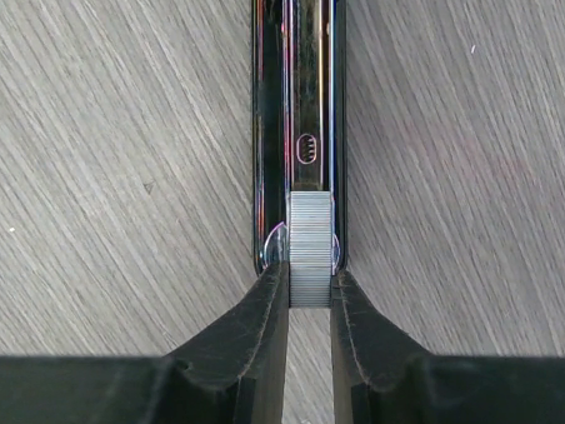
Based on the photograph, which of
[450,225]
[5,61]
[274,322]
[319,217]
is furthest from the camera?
[450,225]

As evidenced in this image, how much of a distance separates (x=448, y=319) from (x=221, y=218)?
0.343 feet

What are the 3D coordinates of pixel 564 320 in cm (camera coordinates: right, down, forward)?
(12.6, 4.9, 20.8)

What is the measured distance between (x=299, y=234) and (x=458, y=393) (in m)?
0.113

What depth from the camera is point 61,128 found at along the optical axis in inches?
7.04

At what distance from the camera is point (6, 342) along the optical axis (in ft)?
0.632

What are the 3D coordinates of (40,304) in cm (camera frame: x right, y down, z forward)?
(-9.1, 3.5, 19.1)

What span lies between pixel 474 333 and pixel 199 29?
0.165m

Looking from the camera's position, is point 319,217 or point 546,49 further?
point 546,49

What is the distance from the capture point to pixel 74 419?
0.105 feet

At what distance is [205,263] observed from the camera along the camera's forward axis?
0.192 meters

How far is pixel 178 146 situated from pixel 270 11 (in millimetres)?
60

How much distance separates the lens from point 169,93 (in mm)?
179

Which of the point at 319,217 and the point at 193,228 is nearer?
the point at 319,217

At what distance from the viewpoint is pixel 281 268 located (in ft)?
0.467

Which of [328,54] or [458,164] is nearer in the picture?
[328,54]

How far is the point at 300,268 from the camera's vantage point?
0.469ft

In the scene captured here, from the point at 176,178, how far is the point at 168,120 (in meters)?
0.021

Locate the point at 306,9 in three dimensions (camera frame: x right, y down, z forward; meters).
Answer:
(0.007, -0.060, 0.145)

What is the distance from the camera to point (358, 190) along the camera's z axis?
7.51 inches

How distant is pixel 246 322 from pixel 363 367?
1.26 inches

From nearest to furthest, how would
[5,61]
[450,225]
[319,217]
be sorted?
[319,217] → [5,61] → [450,225]

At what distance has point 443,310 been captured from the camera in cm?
20.3
